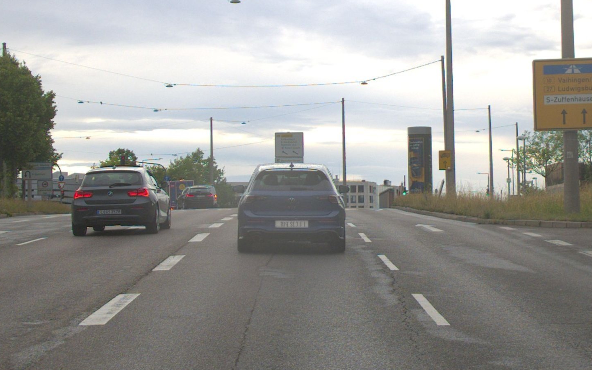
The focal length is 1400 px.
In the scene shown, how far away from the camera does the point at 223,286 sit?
1677cm

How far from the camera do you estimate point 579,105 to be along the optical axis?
115 feet

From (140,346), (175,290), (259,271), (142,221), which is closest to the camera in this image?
(140,346)

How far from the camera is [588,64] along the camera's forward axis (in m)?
35.1

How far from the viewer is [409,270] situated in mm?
19186

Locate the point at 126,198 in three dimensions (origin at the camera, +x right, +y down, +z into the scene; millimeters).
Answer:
(-3395, 277, 28129)

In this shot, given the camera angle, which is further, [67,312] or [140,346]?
[67,312]

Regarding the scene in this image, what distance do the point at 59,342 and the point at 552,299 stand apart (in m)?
5.87

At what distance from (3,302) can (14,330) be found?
281cm

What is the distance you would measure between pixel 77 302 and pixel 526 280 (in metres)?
5.72

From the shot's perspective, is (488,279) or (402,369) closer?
(402,369)

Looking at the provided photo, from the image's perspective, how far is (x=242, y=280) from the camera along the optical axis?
57.7ft

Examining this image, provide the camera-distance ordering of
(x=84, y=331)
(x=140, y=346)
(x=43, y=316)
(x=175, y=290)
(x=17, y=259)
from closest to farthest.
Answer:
(x=140, y=346) < (x=84, y=331) < (x=43, y=316) < (x=175, y=290) < (x=17, y=259)

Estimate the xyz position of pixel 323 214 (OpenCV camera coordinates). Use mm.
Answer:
(419, 442, 21496)

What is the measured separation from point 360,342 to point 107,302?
160 inches

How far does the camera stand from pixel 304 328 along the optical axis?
12639mm

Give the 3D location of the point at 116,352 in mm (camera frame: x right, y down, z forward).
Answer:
(-1403, 1306, 11032)

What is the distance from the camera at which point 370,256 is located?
21764 mm

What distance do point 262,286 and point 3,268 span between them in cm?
515

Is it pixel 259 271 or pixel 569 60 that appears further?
pixel 569 60

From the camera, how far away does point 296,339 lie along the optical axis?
11960 mm

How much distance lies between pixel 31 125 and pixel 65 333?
65.4m

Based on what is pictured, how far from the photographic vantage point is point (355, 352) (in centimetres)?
1121
